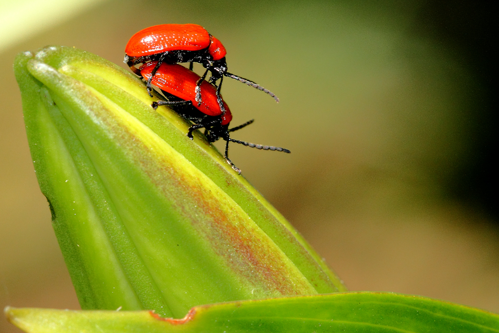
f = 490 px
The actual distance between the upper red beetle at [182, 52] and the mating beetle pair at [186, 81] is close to 5 mm.
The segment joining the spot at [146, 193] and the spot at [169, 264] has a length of 3 mm.
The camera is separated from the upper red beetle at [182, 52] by 34 mm.
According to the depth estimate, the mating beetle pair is 30 mm from the camera.
